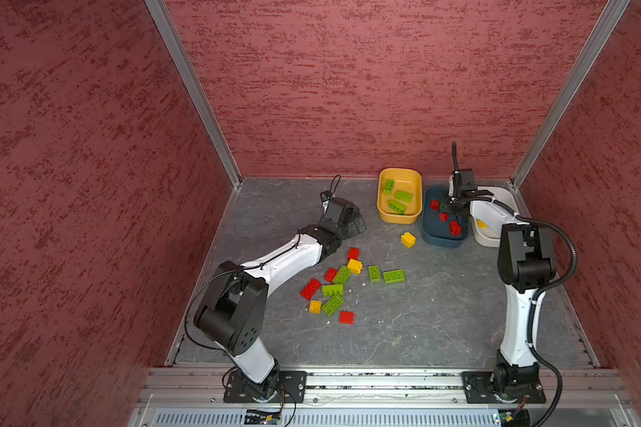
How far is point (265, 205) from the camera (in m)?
1.15
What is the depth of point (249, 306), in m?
0.45
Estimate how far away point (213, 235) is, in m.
1.11
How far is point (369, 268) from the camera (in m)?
0.95
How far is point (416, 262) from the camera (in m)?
1.00
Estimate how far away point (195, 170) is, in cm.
97.3
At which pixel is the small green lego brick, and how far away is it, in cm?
(374, 272), 94.7 cm
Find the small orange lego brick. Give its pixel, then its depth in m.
(315, 307), 0.883 m
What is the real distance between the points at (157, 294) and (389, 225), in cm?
73.7
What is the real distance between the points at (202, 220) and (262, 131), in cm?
38.6
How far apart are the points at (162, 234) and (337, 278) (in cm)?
50.9
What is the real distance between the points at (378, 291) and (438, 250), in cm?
26.1
